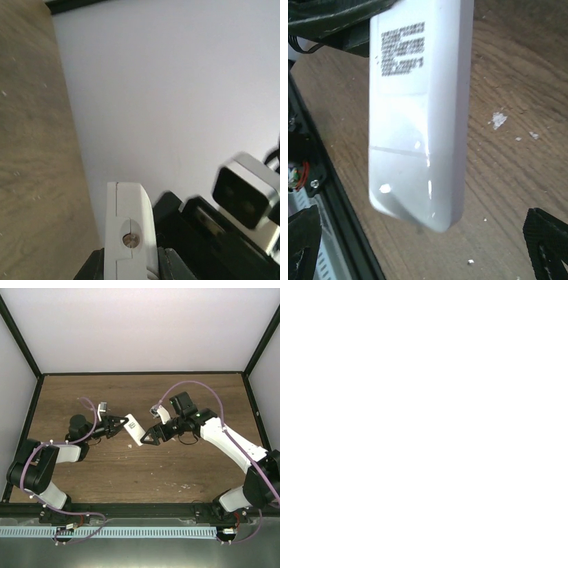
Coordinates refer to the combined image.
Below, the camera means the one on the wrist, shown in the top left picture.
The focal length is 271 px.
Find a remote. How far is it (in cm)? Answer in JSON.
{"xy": [129, 220], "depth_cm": 8.7}
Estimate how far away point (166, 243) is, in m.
0.236
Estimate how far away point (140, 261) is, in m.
0.078
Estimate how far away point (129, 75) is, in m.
0.737
